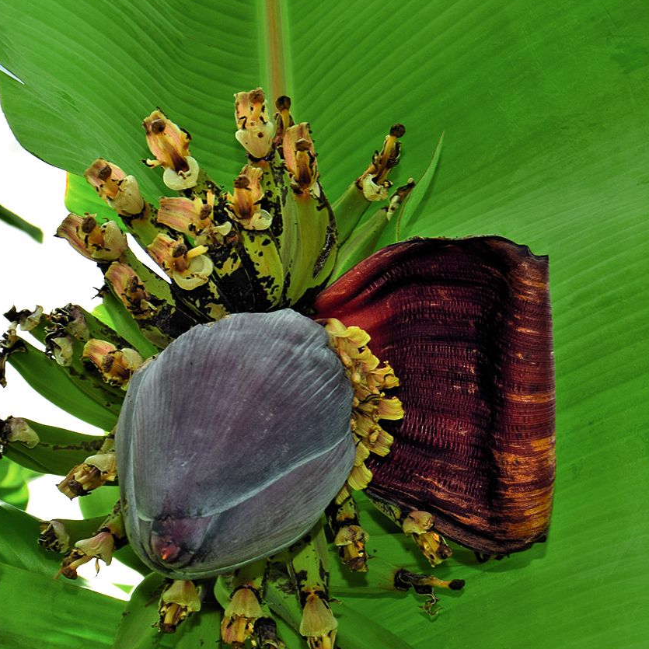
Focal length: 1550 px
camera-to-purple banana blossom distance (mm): 775
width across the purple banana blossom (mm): 118
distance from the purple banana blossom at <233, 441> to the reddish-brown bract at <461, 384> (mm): 152
